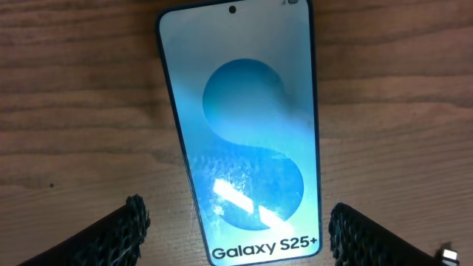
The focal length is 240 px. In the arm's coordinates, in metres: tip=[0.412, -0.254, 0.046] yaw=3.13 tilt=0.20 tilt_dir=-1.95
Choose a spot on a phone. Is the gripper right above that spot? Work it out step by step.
Phone: pixel (237, 50)
Spot straight below the gripper: (231, 174)
Gap right in the image ≈ 0.002 m
Gap up in the image ≈ 0.066 m
Image right, in the arm's axes = (cos(yaw), sin(yaw)) = (cos(3.13), sin(3.13)) = (-1.000, 0.012)
Image up, in the arm's axes = (-sin(yaw), cos(yaw)) = (-0.012, -1.000)
Move = gap right · image right + gap up · image up = 0.002 · (-1.000, 0.012) + 0.066 · (-0.012, -1.000) = (-0.003, -0.066) m
New position = tip + move = (0.412, -0.254) + (-0.003, -0.066) = (0.409, -0.320) m
Length of the move = √((-0.003)² + (-0.066)²) = 0.066 m
Lined up (within 0.02 m)? 0.066 ≥ 0.02, so no
